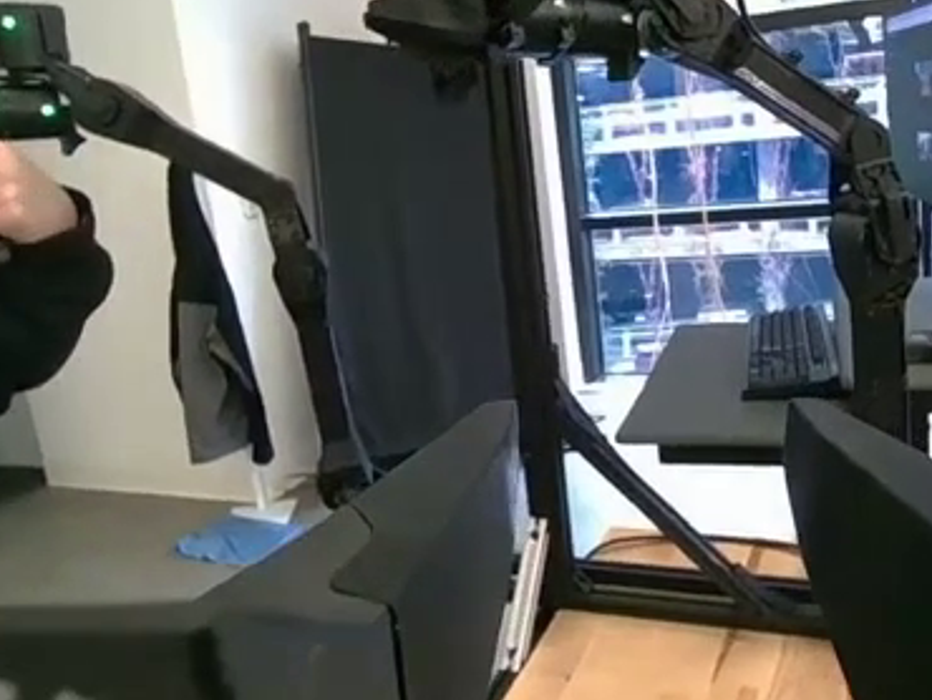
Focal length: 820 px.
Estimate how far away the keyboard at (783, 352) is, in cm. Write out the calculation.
True span ≈ 14.8 cm
Edge pixels: (749, 355), (834, 349)
Span in the image = √((834 − 749)² + (355 − 349)²) = 85 px
Distance from the camera = focal length × true span ÷ span in the image = 820 × 14.8 ÷ 85 = 142.8 cm
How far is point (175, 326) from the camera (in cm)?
287.1
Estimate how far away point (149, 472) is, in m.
3.441
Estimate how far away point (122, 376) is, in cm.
332.6
